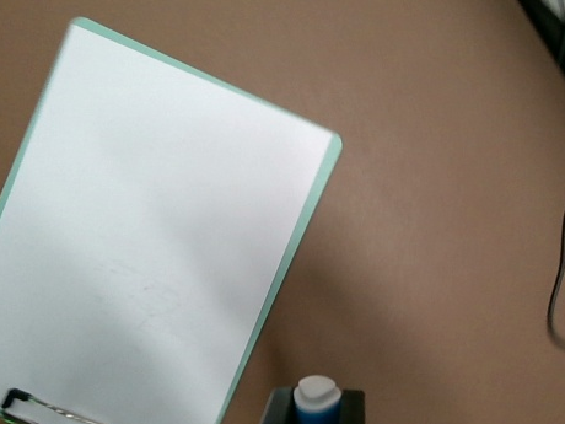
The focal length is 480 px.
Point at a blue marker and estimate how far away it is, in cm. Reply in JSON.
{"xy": [317, 396], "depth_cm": 14.6}
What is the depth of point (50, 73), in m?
0.357
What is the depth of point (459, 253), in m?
0.386
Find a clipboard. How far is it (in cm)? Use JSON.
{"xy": [161, 193], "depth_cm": 36.7}
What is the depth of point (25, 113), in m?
0.358
